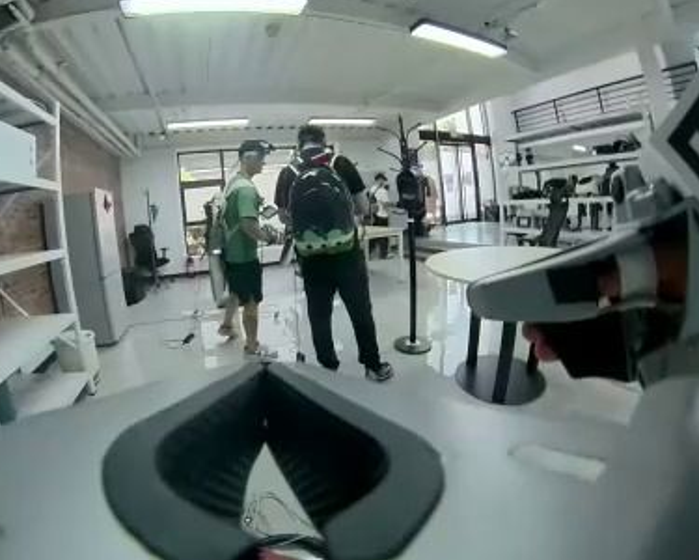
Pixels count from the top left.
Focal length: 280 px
Can you estimate how far point (19, 308) is from point (170, 159)?
Options: 2.33m | 3.77m

3.77m

How far does point (19, 308) lie from the point of view of this shot?
Options: 3.11m | 5.51m | 0.99m | 1.76m

0.99m

Between point (135, 34) and point (323, 99), how far is it?
Options: 5.25m | 2.60m

2.60m

In this picture, how far from the camera is point (135, 34)?
Options: 0.68m | 0.48m | 0.96m | 1.35m

1.35m

Give the depth of point (170, 159) relative to the camera.
Options: 1.82m | 3.81m

3.81m

Given 6m, is point (472, 53) nearer the camera than that?
Options: No | Yes

Yes

Distance, point (328, 180) to point (472, 53)?
Options: 1.44m | 3.12m | 6.80m

3.12m

Identify the one closer to the camera: point (181, 159) or point (328, 180).
Options: point (328, 180) | point (181, 159)

point (328, 180)

